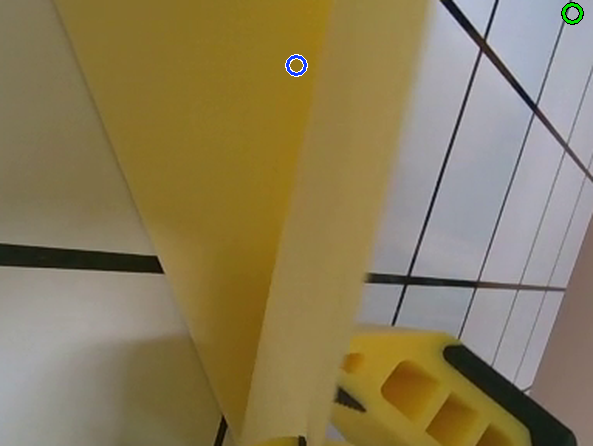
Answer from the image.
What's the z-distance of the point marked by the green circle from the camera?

Roughly 0.339 m

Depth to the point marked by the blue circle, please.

Roughly 0.155 m

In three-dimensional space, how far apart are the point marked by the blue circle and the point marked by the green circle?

Roughly 0.250 m

